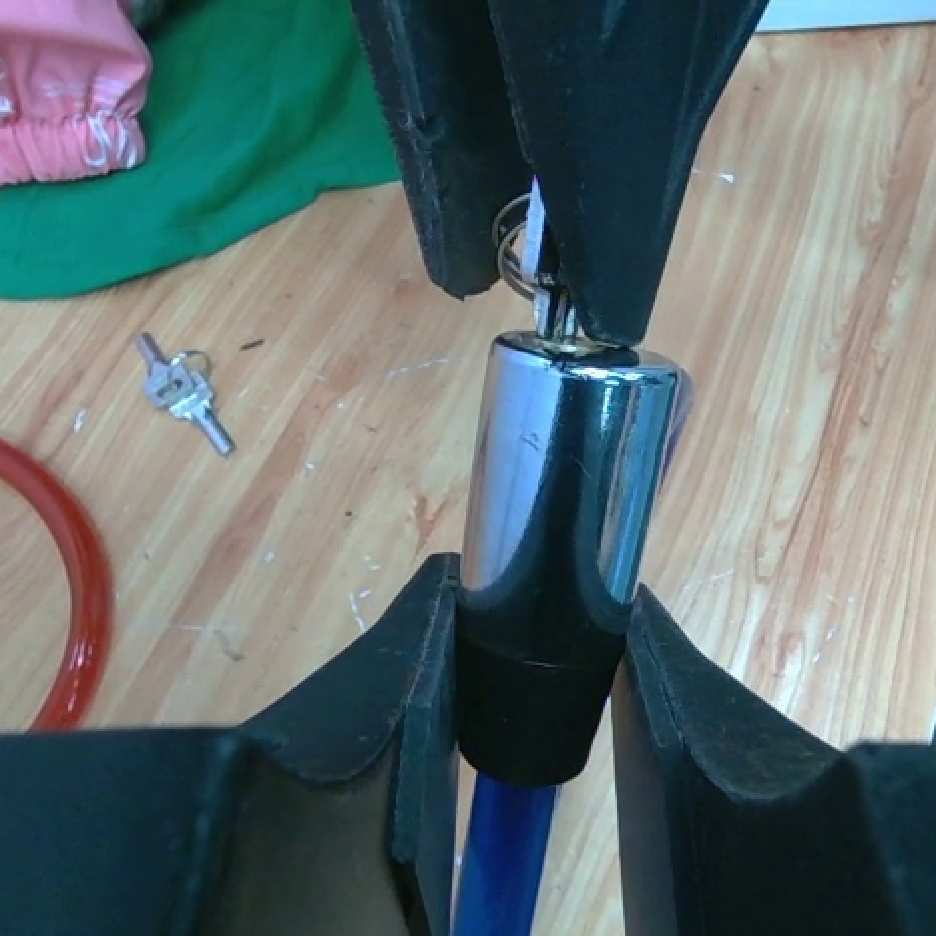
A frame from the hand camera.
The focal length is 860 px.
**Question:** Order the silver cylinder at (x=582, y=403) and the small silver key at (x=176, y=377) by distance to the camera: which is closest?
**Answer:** silver cylinder

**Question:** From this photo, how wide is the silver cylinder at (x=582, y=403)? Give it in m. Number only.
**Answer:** 0.023

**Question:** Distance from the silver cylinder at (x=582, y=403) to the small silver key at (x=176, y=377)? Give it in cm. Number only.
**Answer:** 30.1

